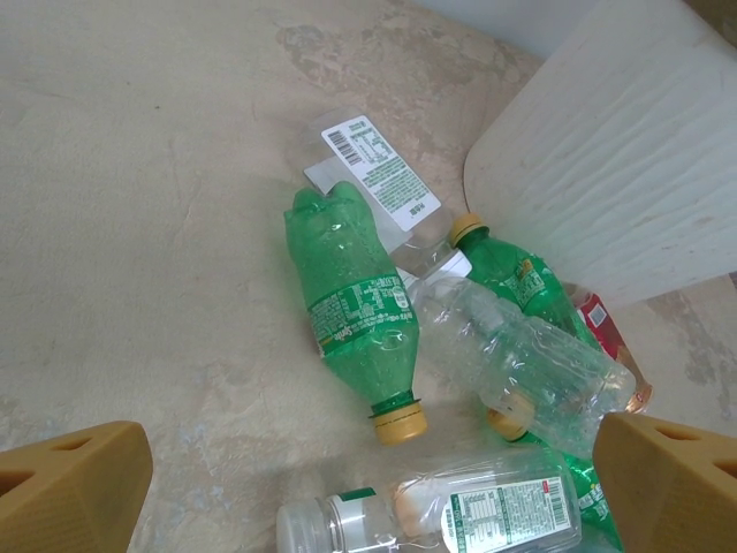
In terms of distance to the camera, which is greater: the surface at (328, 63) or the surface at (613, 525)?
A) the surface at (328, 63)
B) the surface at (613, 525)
A

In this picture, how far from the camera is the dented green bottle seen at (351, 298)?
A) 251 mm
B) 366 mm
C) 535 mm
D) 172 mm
A

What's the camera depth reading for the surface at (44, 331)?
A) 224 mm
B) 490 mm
A

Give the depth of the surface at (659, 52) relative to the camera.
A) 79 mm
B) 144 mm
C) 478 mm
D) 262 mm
D

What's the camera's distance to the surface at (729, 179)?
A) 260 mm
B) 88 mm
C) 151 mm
A

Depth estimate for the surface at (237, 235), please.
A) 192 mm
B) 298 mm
B

